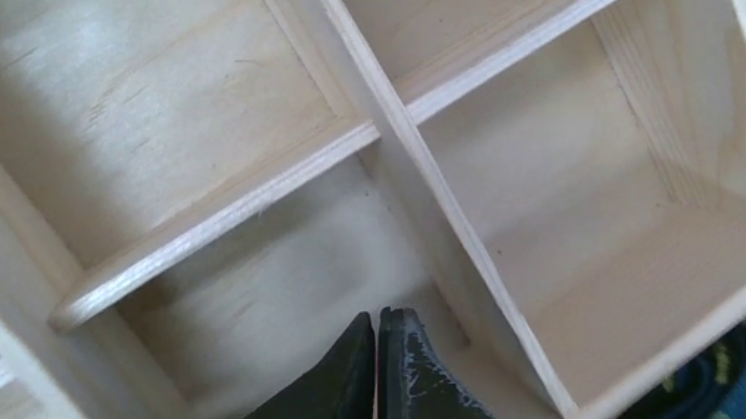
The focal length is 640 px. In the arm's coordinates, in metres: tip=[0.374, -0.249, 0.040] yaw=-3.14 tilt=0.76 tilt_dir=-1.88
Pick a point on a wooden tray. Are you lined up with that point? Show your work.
Wooden tray: at (217, 99)
Spot straight below the gripper: (364, 294)
Offset right in the picture ~ -0.037 m
Offset up in the picture ~ 0.052 m
Picture right, in the arm's axes = (cos(yaw), sin(yaw)) = (cos(-3.14), sin(-3.14)) = (-1.000, -0.002)
Picture up, in the arm's axes = (-sin(yaw), cos(yaw)) = (0.002, -1.000)
Move = offset right * picture right + offset up * picture up = -0.037 * (-1.000, -0.002) + 0.052 * (0.002, -1.000) = (0.037, -0.052) m
Goal = tip + move = (0.374, -0.249) + (0.037, -0.052) = (0.411, -0.301) m
Length of the move = sqrt(0.037**2 + (-0.052)**2) = 0.064 m
Lined up (within 0.02 m)? 0.064 >= 0.02, so no
